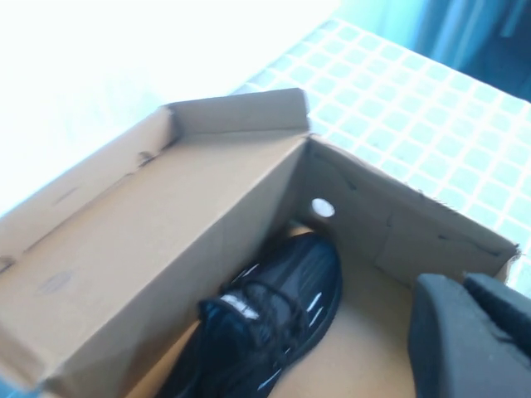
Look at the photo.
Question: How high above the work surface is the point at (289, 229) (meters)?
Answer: It's 0.000 metres up.

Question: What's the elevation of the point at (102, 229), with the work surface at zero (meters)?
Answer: It's 0.062 metres up.

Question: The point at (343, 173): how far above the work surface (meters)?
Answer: It's 0.108 metres up.

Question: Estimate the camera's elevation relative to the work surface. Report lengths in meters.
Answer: The camera is at 0.448 metres.

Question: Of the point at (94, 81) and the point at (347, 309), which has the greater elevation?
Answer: It's the point at (94, 81).

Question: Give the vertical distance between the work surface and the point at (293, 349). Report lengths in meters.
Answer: It's 0.055 metres up.

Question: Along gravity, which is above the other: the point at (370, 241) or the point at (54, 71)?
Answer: It's the point at (54, 71).

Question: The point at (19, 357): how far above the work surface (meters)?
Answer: It's 0.108 metres up.

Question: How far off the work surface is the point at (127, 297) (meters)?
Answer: It's 0.123 metres up.

